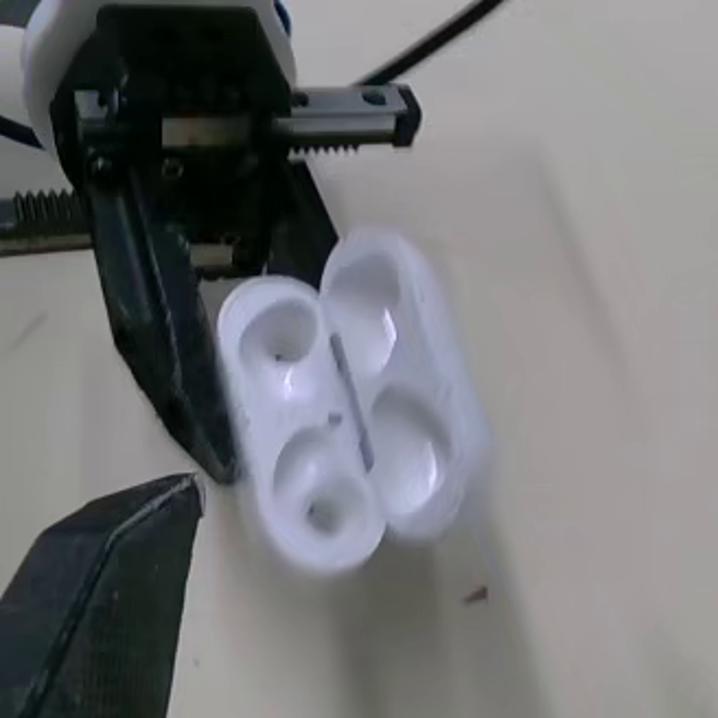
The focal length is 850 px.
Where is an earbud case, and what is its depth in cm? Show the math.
Pixel: (362, 430)
Endpoints: (309, 288), (391, 535)
Apparent span = √((391 - 309)² + (535 - 288)²) = 260 px
True span ≈ 4.7 cm
Distance from the camera = focal length · true span / apparent span = 850 · 4.7 / 260 = 15.4 cm
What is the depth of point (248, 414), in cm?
14.4
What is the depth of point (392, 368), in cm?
15.2
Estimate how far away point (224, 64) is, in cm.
18.2
